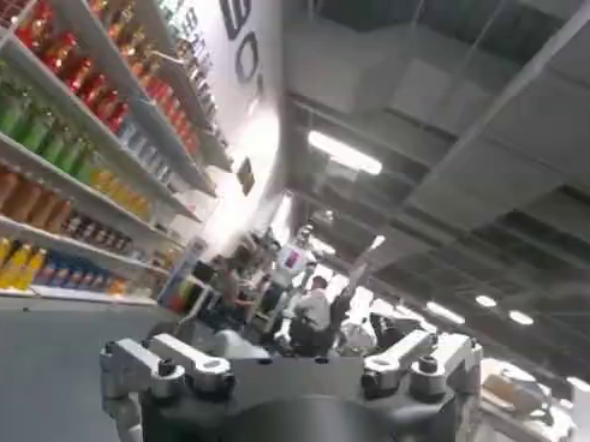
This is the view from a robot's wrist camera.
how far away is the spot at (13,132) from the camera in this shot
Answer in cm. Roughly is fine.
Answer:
142 centimeters
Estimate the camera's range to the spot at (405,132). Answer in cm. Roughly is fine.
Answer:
499 centimeters
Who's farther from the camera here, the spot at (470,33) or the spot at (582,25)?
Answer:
The spot at (470,33)
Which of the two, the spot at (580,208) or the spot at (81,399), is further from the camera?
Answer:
The spot at (580,208)
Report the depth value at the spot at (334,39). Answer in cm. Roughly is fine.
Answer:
420 centimeters
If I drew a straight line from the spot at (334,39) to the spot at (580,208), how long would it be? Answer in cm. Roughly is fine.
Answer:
317 centimeters
